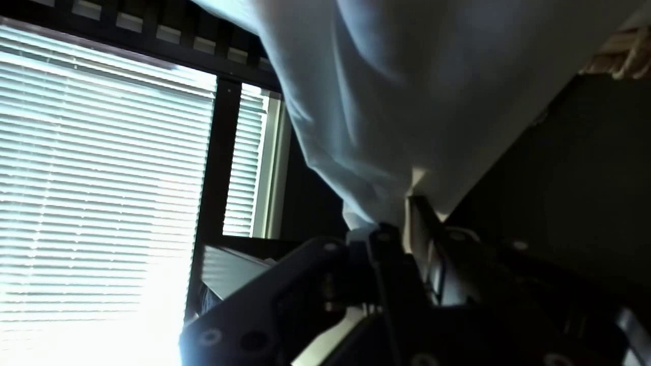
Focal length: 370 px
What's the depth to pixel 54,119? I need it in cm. approximately 102.3 cm
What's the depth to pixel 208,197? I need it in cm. approximately 123.2 cm
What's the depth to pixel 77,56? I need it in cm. approximately 105.6 cm
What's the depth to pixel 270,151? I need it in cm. approximately 139.3 cm
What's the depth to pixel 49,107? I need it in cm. approximately 101.6 cm
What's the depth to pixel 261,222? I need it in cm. approximately 136.9 cm
